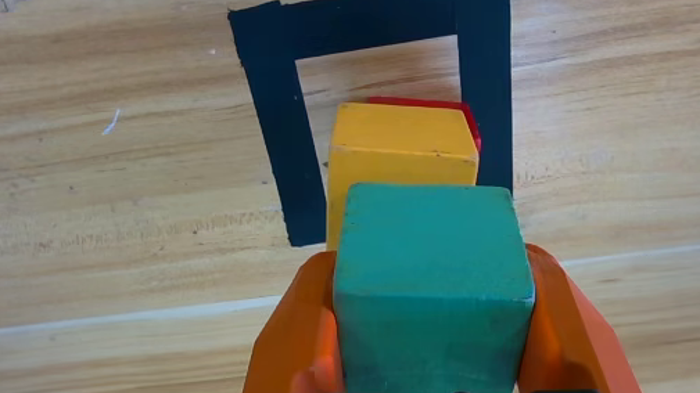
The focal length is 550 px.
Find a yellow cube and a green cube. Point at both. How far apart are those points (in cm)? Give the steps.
Yellow cube: at (404, 165), depth ~ 14.6 cm
Green cube: at (430, 295), depth ~ 10.9 cm
Difference in the image plane ~ 3.1 cm
Depth difference = 14.6 - 10.9 = 3.7 cm
Total distance = sqrt(difference in the image plane**2 + depth difference**2) = sqrt(3.1**2 + 3.7**2) = 4.8 cm
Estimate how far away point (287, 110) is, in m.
0.22
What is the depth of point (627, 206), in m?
0.24
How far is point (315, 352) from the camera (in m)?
0.10
